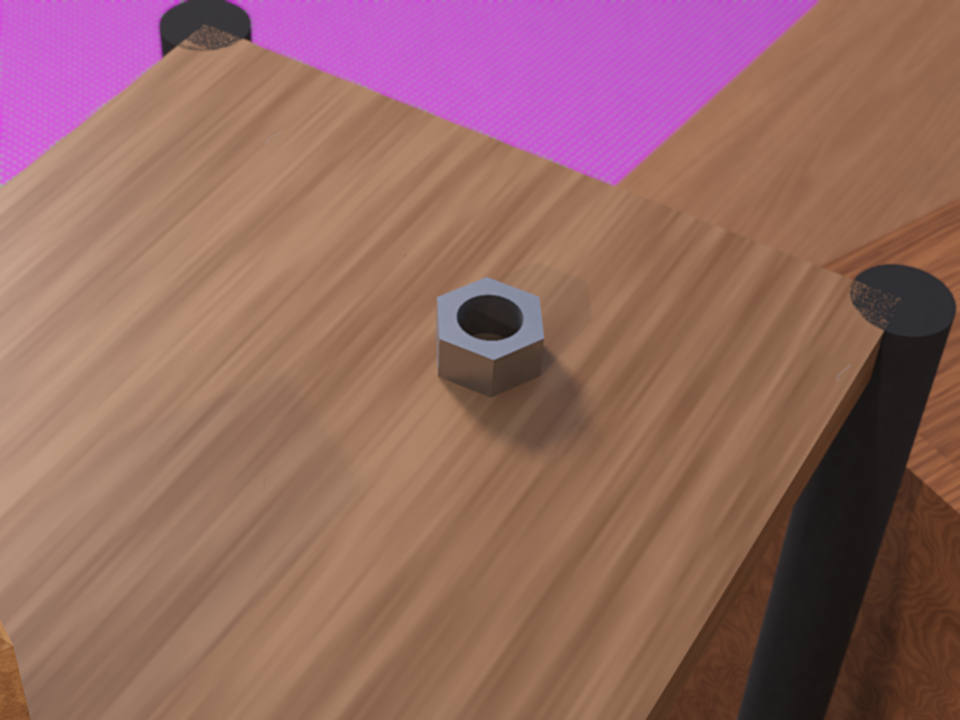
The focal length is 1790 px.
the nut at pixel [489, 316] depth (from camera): 339 millimeters.
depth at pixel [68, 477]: 312 millimeters.
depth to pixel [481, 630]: 293 millimeters.
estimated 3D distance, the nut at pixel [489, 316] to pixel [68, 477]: 84 millimeters.
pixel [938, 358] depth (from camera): 357 millimeters.
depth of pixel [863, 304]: 353 millimeters.
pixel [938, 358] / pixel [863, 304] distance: 19 millimeters.
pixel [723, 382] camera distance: 336 millimeters.
